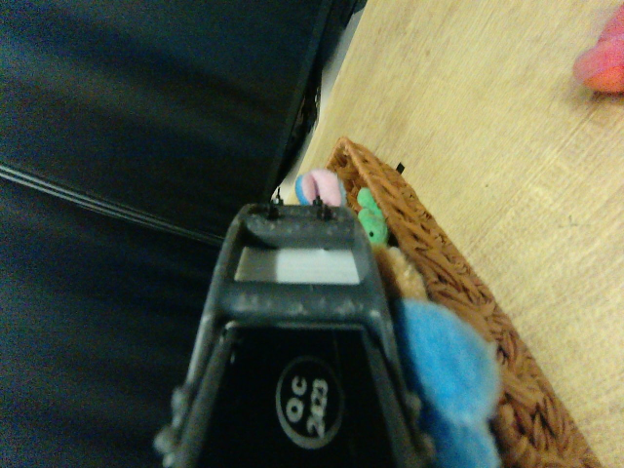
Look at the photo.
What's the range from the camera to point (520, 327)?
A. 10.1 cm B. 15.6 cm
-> B. 15.6 cm
